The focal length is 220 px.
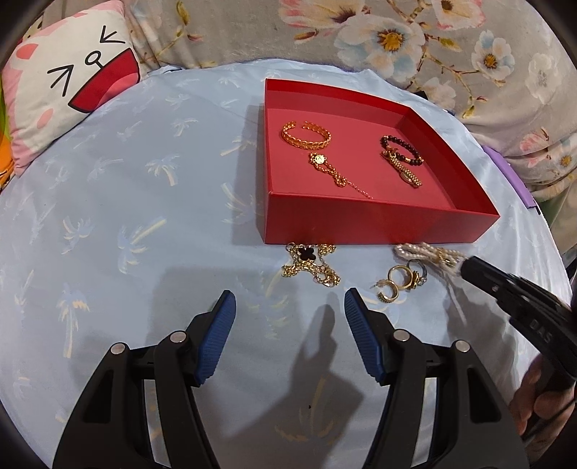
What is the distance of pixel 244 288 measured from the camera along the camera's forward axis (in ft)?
0.44

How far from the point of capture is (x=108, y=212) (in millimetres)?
149

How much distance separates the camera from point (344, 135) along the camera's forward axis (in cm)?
26.8

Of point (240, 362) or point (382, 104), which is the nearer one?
point (240, 362)

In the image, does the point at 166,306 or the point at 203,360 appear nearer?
the point at 203,360

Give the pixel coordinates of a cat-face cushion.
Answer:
(68, 86)

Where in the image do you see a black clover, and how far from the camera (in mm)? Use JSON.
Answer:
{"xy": [307, 254], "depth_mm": 154}

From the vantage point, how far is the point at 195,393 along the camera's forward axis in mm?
92

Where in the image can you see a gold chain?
(333, 173)

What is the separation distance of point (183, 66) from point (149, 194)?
46.7 centimetres

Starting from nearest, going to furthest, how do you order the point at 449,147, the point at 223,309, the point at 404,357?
the point at 404,357 < the point at 223,309 < the point at 449,147

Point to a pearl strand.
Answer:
[428,254]

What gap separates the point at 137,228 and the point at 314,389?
16.8 centimetres

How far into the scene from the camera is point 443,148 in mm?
233

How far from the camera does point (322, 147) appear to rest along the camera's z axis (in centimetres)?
23.8

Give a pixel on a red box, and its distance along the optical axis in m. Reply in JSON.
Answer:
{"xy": [379, 222], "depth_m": 0.143}

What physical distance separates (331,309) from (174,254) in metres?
0.11

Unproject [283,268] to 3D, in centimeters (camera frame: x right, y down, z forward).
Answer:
(-0.3, 2.3, 14.7)

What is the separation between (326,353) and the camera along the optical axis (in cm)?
11.7

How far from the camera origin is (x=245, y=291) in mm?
134

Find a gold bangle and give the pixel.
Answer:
(305, 136)

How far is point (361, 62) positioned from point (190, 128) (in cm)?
44.7

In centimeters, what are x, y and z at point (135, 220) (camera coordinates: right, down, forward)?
(-12.4, -1.1, 14.9)
